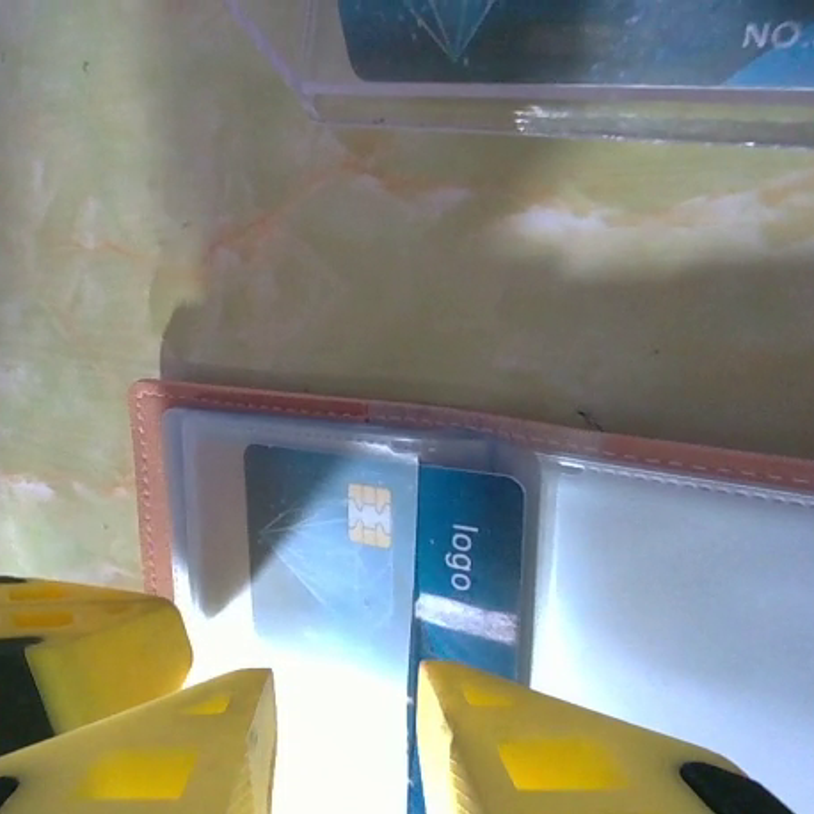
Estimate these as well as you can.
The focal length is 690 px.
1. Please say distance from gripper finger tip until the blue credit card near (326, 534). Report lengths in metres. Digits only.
0.037
